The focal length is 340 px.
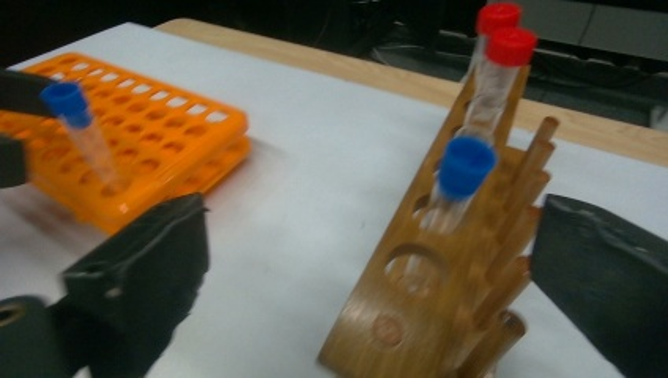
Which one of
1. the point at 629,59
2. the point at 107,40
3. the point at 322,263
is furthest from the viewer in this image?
the point at 629,59

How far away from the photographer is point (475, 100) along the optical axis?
188 millimetres

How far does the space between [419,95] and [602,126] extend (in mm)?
195

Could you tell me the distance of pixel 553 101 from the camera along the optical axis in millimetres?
1504

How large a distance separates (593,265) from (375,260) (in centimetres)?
7.1

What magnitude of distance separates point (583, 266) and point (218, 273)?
20.2 centimetres

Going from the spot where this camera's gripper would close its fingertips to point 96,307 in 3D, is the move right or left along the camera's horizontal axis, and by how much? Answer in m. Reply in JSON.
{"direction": "left", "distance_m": 0.048}

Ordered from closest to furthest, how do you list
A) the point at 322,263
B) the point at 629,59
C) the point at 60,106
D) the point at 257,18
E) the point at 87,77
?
1. the point at 60,106
2. the point at 322,263
3. the point at 87,77
4. the point at 257,18
5. the point at 629,59

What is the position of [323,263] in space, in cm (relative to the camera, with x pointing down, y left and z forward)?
(5.0, 0.6, 22.7)

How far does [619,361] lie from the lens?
0.066 meters

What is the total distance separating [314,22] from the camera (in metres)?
1.484

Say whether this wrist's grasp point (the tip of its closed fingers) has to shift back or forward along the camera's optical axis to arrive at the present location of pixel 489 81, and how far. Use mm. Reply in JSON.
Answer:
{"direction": "forward", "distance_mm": 63}

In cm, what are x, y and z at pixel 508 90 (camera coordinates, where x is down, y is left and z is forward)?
(-5.1, -9.1, 17.8)

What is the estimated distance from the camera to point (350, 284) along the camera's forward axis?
21.6cm

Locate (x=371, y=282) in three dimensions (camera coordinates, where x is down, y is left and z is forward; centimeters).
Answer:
(3.4, -1.3, 12.3)

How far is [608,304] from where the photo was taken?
6.7 cm

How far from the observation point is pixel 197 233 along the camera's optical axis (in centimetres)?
8.0

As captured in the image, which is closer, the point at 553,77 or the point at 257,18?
the point at 257,18

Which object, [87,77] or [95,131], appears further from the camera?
[87,77]

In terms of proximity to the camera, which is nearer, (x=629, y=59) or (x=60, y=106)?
(x=60, y=106)

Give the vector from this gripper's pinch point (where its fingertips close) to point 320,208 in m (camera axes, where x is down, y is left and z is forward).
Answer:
(0.009, 0.019, 0.149)

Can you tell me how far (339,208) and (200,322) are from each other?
4.74 inches

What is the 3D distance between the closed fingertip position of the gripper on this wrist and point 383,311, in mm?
36

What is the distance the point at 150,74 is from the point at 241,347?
36.5 centimetres

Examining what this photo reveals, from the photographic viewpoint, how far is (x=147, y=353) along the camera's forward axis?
6.5 cm

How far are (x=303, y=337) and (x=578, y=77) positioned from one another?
1980 mm

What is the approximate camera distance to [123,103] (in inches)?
11.51
